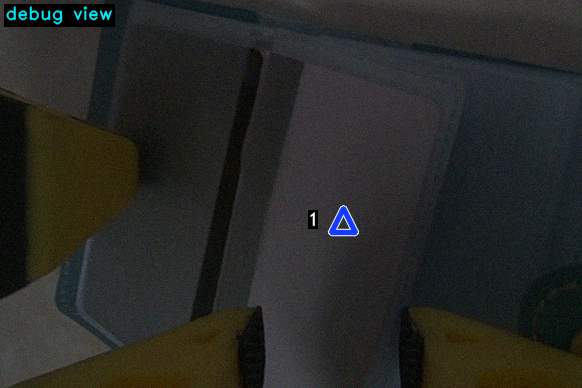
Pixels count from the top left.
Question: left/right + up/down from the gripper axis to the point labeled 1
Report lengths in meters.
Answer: 0.002 meters right; 0.009 meters up

